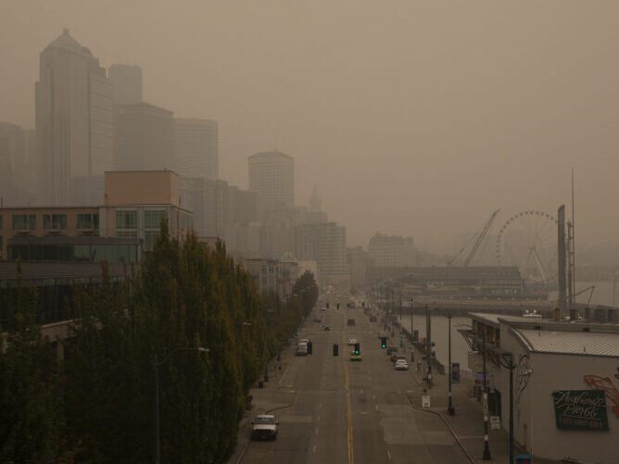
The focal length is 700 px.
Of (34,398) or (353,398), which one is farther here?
(353,398)

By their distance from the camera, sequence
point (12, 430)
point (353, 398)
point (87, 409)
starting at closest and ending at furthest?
point (12, 430) → point (87, 409) → point (353, 398)

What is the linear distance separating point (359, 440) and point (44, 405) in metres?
26.0

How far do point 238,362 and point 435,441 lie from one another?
42.6 feet

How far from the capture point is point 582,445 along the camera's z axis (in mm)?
33814

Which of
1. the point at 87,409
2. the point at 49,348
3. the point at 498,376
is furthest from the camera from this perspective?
the point at 498,376

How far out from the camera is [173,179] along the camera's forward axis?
76675mm

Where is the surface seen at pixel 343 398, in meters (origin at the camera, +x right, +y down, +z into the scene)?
(2.62, 12.95, 54.16)

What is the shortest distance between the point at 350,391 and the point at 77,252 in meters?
27.8

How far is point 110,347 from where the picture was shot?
25.4 m

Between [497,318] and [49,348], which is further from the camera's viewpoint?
[497,318]

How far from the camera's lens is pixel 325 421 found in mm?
44998

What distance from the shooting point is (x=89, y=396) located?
23083 mm

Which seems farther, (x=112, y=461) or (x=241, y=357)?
(x=241, y=357)

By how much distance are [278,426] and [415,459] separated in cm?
1106

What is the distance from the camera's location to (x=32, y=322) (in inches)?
664

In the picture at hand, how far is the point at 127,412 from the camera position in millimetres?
24446

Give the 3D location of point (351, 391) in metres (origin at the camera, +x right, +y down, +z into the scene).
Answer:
(3.49, 13.22, 57.89)

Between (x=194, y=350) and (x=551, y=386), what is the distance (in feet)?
62.6

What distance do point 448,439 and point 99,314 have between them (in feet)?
76.6

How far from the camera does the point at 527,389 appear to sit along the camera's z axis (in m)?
36.0

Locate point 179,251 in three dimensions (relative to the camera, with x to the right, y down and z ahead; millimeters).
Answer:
(-5478, 819, 29330)

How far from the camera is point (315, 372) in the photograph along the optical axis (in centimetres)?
6918
